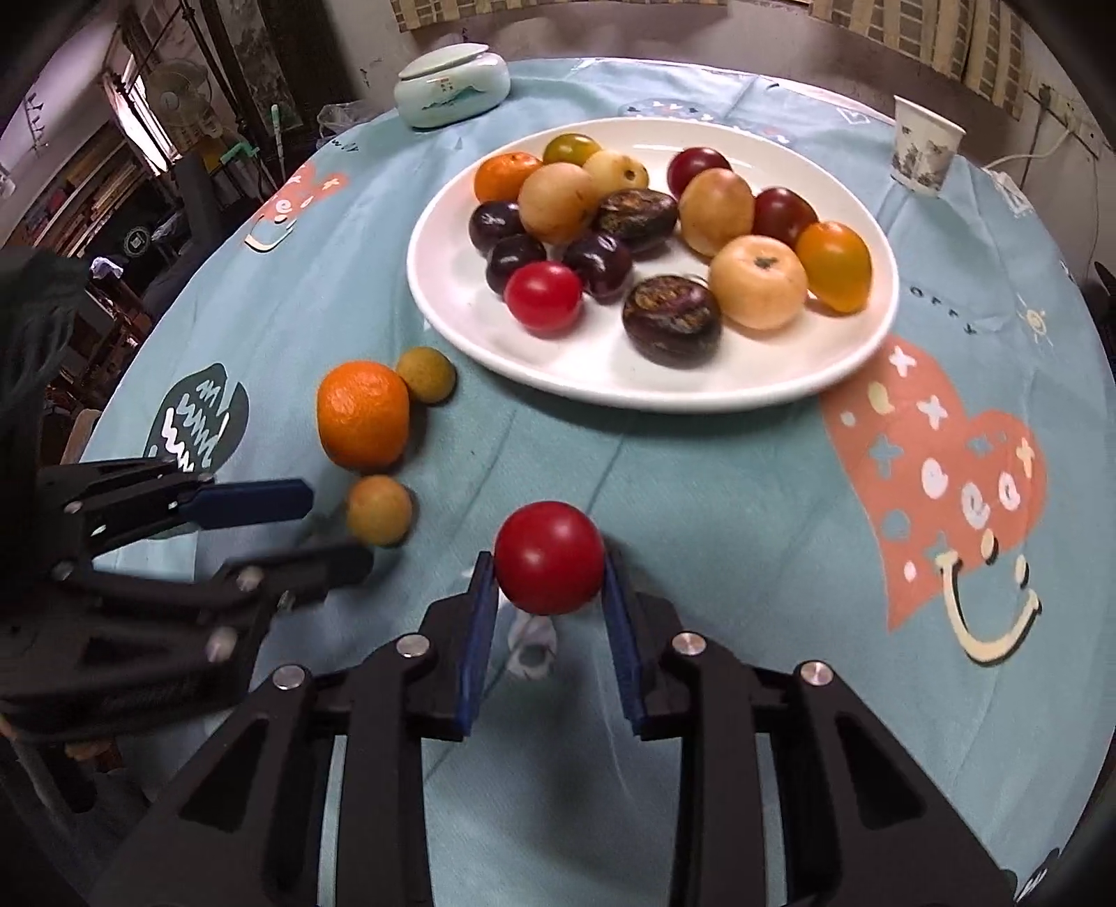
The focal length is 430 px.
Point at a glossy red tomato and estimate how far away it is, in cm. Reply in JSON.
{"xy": [548, 552], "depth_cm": 10.6}
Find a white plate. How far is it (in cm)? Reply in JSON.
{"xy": [591, 363], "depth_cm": 17.3}
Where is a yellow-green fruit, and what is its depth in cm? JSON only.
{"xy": [424, 370], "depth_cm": 17.6}
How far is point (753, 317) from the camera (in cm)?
15.3
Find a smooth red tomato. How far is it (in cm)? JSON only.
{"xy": [544, 291], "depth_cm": 16.4}
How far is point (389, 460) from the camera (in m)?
0.165
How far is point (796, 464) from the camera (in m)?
0.146
